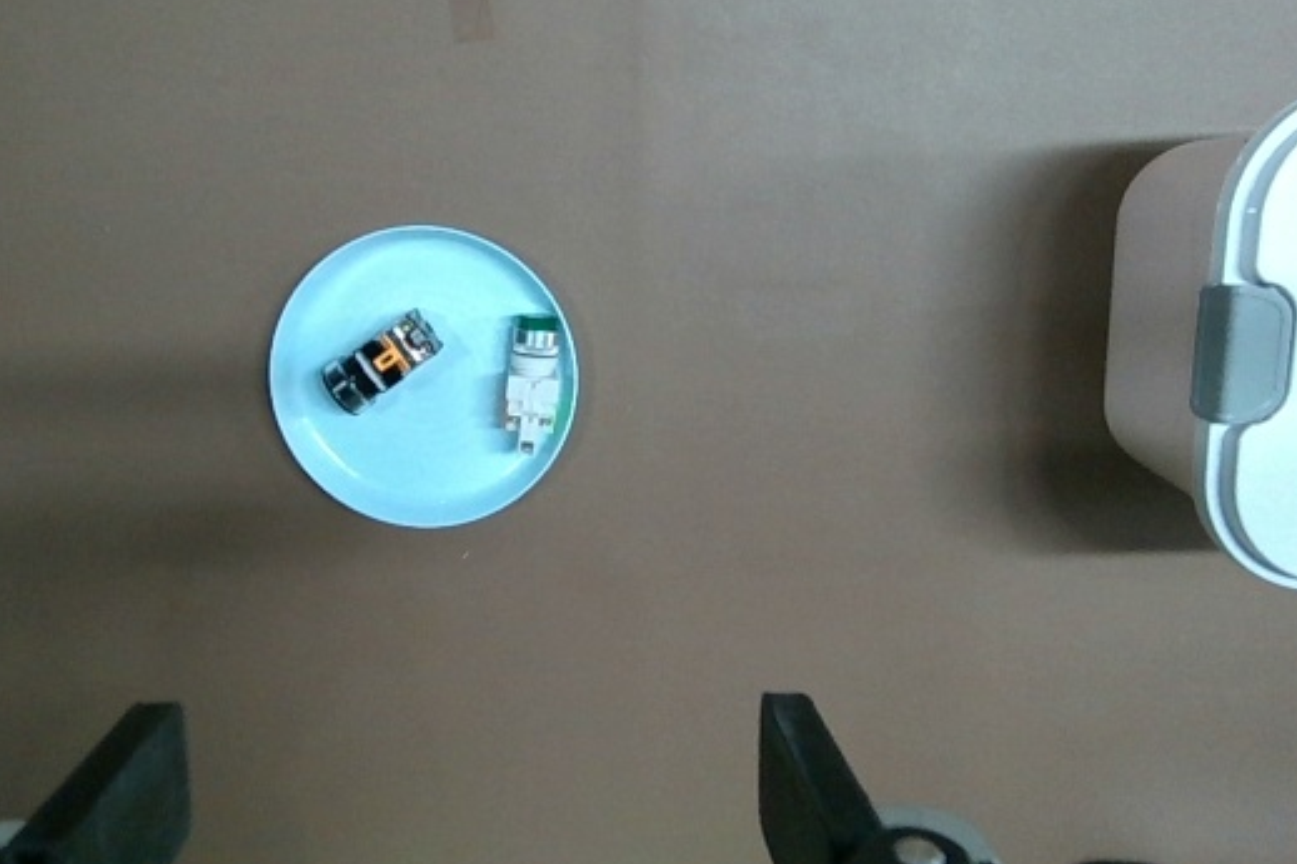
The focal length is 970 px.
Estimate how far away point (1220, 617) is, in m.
0.622
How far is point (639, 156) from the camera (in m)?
0.576
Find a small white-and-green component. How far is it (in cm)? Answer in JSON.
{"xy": [529, 381], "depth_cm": 56.7}
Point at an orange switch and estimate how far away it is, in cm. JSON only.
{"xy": [379, 364], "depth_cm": 56.3}
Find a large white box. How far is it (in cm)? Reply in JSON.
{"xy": [1265, 494], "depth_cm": 44.8}
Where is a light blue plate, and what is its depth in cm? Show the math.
Position in the image: (411, 482)
Edge pixels: (269, 376), (577, 376)
Apparent span = 577 − 269 = 308 px
Real span ≈ 18.7 cm
Distance = focal length × real span ÷ apparent span = 970 × 18.7 ÷ 308 = 58.9 cm
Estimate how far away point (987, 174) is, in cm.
57.6
